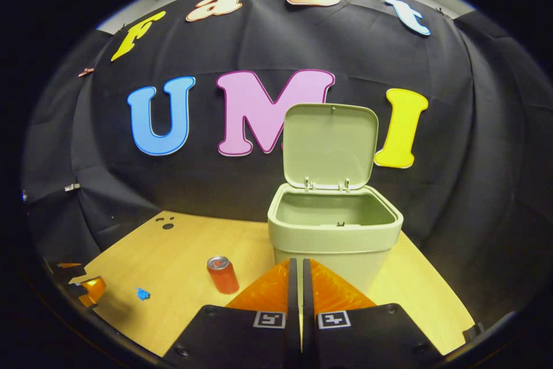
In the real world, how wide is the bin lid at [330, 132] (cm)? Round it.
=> Something like 19 cm.
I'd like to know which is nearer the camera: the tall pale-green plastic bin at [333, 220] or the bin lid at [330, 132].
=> Closer: the bin lid
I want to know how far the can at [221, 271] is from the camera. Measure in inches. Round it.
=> Roughly 13 in.
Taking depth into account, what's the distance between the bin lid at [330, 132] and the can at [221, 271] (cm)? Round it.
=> Approximately 40 cm.
